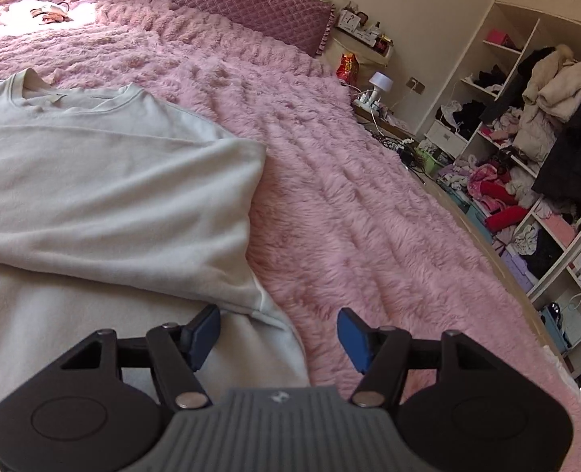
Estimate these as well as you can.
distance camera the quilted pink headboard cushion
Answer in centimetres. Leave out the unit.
135.1
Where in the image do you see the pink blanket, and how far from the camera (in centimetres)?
[357, 220], 31.6 centimeters
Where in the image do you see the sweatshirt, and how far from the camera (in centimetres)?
[96, 195], 16.9 centimeters
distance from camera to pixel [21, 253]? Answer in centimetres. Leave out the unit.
11.2
